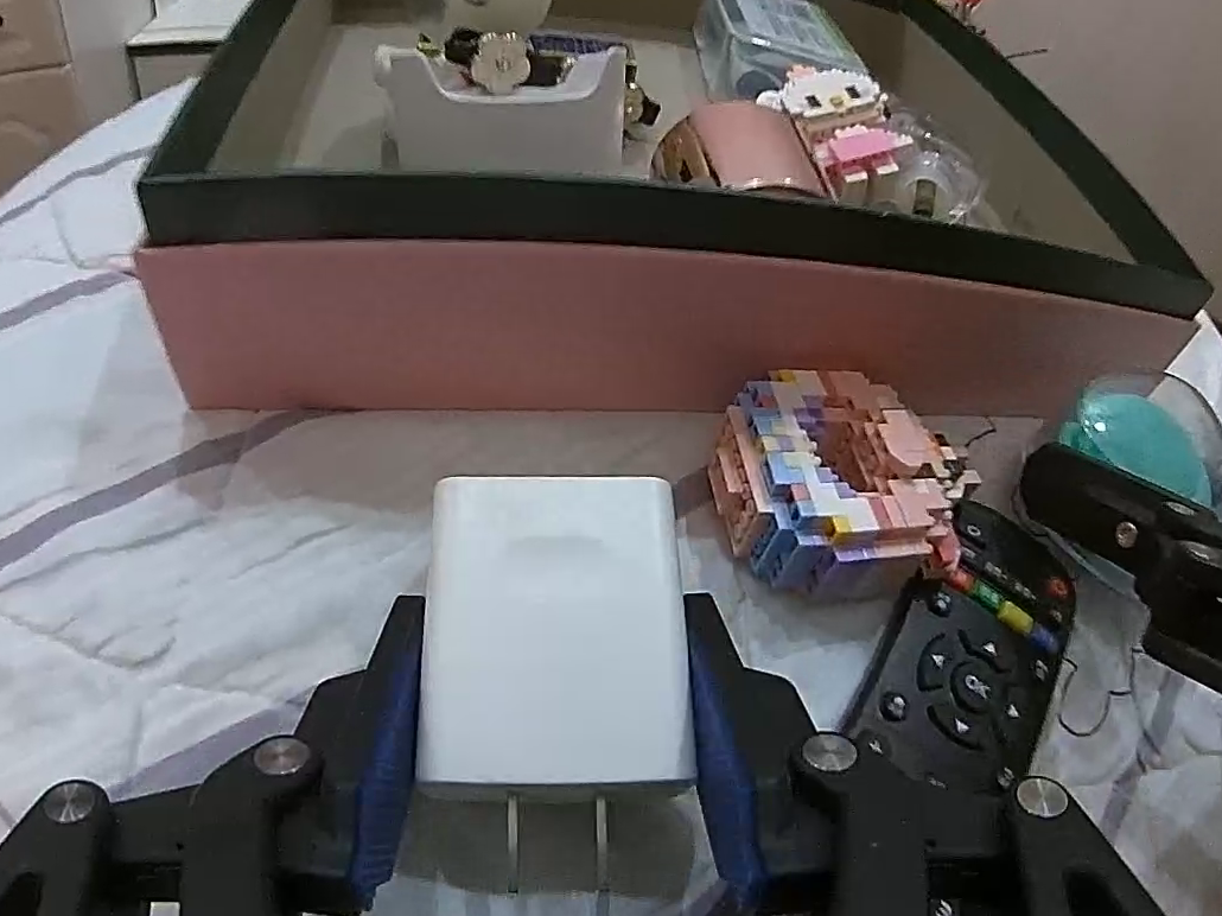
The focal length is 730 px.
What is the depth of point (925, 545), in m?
0.129
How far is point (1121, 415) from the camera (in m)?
0.135
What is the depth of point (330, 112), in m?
0.226
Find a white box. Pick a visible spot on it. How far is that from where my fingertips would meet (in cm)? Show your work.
Where the fingertips would meet: pixel (545, 618), depth ~ 13.1 cm
White box: pixel (553, 682), depth ~ 9.9 cm
Ahead = object depth - fingertip depth = 9.9 - 13.1 = -3.2 cm
Right of the fingertips ~ 0.1 cm
Down from the fingertips ~ 0.1 cm
Distance = sqrt(ahead**2 + right**2 + down**2) = sqrt((-3.2)**2 + 0.1**2 + 0.1**2) = 3.2 cm
